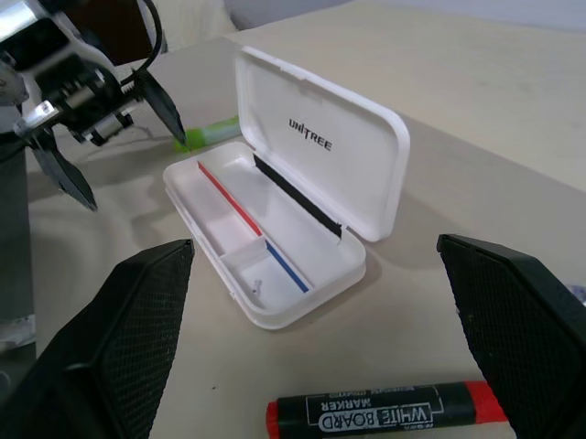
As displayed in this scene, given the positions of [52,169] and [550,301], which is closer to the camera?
[550,301]

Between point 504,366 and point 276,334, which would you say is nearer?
point 504,366

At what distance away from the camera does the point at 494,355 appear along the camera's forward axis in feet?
0.245

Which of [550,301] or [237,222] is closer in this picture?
[550,301]

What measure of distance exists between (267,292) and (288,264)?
0.081 ft

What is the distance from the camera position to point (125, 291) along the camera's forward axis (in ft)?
0.217

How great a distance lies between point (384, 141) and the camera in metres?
0.191

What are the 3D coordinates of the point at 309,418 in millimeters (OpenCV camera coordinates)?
(10, 95, 169)

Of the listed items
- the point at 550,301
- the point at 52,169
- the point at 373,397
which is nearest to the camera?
the point at 550,301

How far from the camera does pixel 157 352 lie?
0.074m

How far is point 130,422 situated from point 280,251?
0.205 meters

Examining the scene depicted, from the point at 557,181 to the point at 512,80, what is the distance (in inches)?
9.66

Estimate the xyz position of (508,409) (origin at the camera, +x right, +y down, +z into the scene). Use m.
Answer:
(0.044, 0.038, 0.070)

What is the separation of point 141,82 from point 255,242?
155 millimetres

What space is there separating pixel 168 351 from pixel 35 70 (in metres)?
0.252

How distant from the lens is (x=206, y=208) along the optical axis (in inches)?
12.43

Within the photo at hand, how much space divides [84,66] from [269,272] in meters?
0.196

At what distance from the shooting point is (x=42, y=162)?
259mm

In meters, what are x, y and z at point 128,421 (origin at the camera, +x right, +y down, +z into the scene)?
(-0.028, 0.035, 0.062)

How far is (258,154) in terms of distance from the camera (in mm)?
333

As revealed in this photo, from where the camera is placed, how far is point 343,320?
8.81 inches

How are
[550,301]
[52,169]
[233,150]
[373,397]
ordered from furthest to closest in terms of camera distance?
[233,150], [52,169], [373,397], [550,301]

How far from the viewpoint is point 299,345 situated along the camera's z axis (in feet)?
0.702
